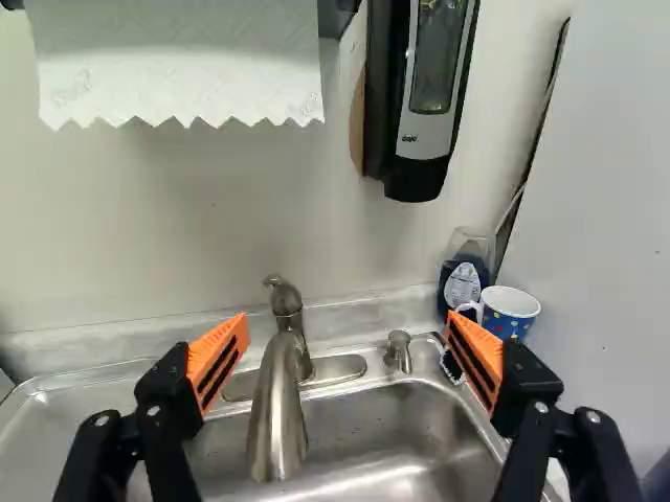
the faucet at [278, 409] or the spot at pixel [319, 345] nearer camera = The faucet at [278, 409].
far object the spot at pixel [271, 173] vs the spot at pixel [311, 99] = The spot at pixel [271, 173].
distance camera to the polka-dot mug at [507, 323] = 40.7 centimetres.
